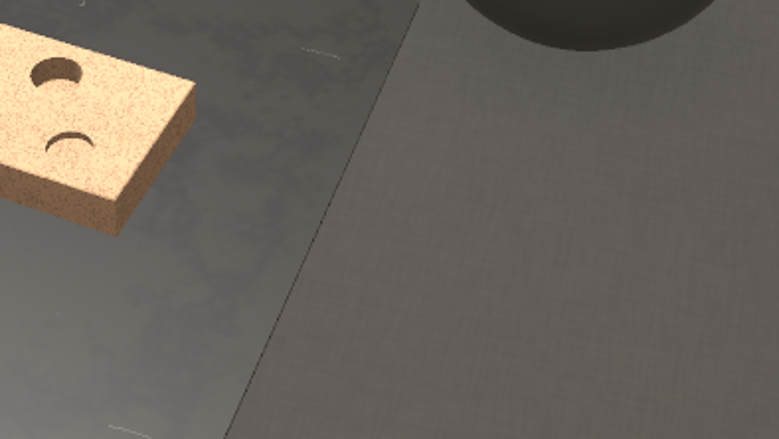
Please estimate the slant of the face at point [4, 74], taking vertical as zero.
roughly 90°

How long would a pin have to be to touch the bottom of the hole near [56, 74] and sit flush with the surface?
roughly 0.01 m

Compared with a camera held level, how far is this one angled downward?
roughly 47°

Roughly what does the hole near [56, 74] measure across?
roughly 0.02 m

